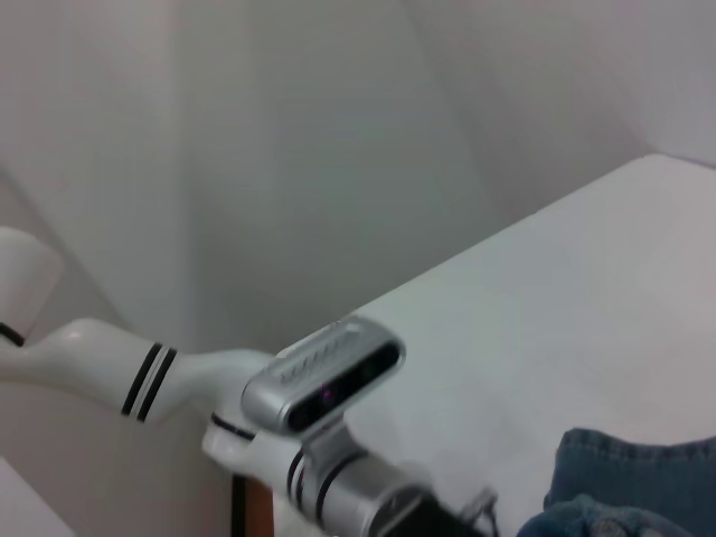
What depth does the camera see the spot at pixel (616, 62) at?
84 cm
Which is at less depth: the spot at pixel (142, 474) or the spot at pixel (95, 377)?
the spot at pixel (95, 377)
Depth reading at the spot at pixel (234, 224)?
163 cm
